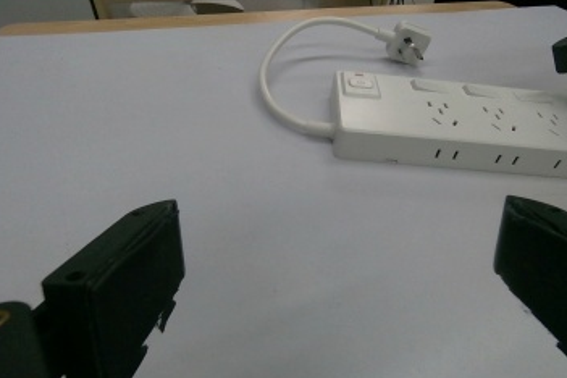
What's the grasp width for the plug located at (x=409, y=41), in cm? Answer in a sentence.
The plug located at (x=409, y=41) measures 4 cm across.
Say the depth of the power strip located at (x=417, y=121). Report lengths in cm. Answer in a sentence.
From the lens, the power strip located at (x=417, y=121) is about 24 cm away.
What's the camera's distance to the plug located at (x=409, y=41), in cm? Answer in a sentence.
The plug located at (x=409, y=41) sits 35 cm from the camera.
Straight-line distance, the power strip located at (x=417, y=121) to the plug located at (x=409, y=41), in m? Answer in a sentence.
The segment joining the power strip located at (x=417, y=121) and the plug located at (x=409, y=41) has a length of 0.15 m.
